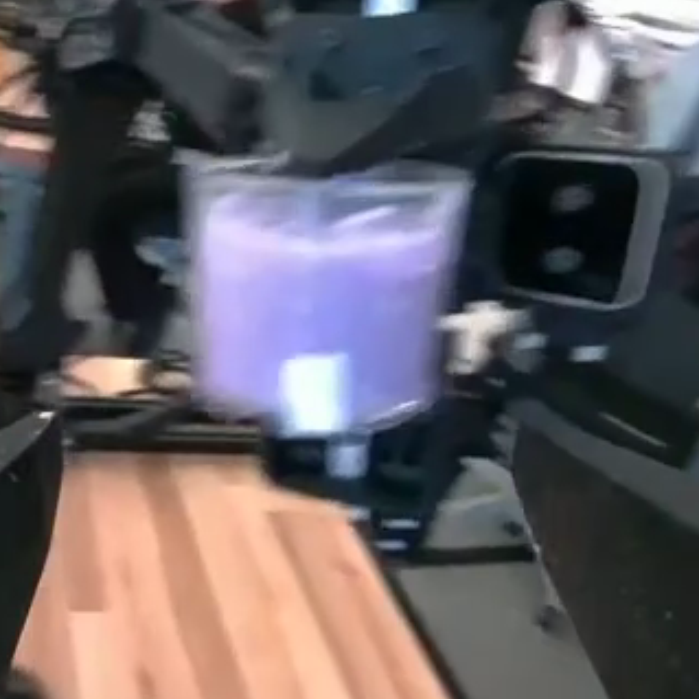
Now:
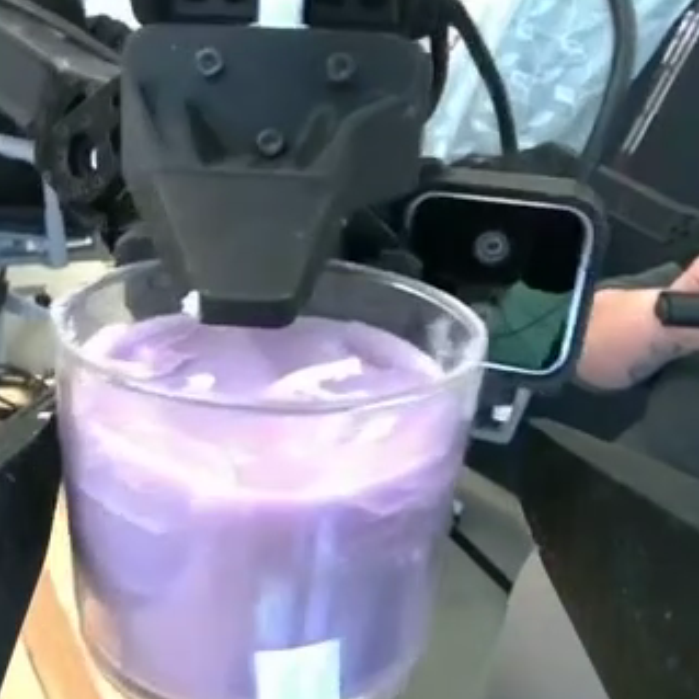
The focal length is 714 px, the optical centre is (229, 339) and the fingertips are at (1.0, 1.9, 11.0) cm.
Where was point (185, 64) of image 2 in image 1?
[315, 41]
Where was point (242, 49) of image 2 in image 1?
[359, 29]
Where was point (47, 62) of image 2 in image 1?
[230, 68]
